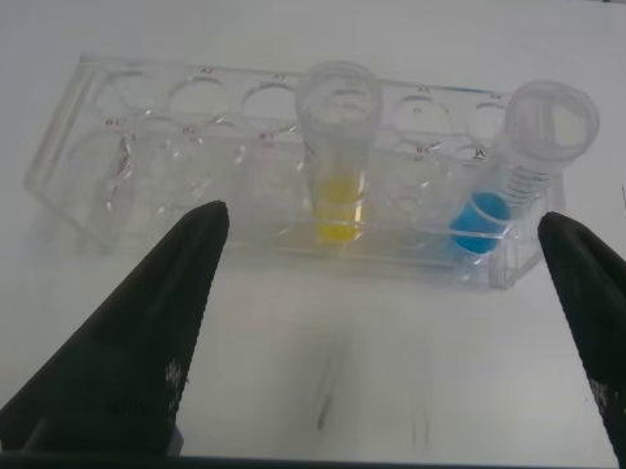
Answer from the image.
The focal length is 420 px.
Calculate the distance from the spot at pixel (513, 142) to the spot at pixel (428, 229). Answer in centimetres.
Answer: I get 9.9 centimetres.
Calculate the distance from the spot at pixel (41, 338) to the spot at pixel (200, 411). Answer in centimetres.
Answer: I get 9.9 centimetres.
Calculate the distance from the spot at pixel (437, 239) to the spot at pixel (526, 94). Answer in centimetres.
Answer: I get 11.8 centimetres.
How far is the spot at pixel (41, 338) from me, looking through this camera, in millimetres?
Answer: Roughly 243 millimetres.
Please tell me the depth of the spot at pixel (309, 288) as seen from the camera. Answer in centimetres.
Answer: Close to 24.7 centimetres.
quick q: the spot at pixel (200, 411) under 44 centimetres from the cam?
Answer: yes
